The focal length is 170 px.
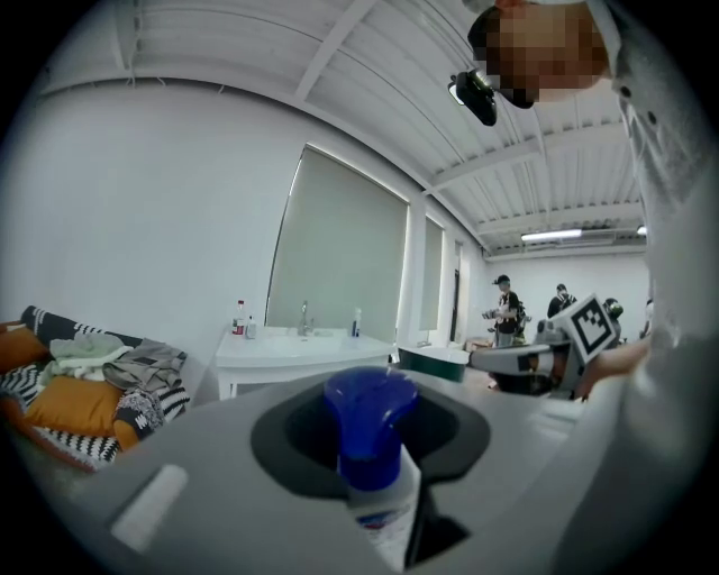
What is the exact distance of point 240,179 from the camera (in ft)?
3.082

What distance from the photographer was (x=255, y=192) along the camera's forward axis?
1013 mm

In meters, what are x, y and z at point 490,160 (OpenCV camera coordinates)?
(1.473, -1.464, 1.398)

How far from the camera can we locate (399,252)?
2.142 meters

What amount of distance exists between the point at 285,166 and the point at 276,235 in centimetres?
60.2

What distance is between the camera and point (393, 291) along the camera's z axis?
2.081 meters

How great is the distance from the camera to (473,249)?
3.396 m

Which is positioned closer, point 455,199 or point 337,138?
point 337,138

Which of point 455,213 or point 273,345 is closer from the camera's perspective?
point 273,345

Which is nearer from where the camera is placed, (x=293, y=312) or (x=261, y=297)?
(x=261, y=297)

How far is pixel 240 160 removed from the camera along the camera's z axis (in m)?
0.921

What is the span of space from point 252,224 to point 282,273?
0.451 meters

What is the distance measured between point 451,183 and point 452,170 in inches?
7.22

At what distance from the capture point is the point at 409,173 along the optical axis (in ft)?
6.109

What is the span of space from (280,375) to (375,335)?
134.6 cm

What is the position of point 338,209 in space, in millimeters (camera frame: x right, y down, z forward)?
(-238, -780, 1609)

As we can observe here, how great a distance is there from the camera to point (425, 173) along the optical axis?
1956 millimetres
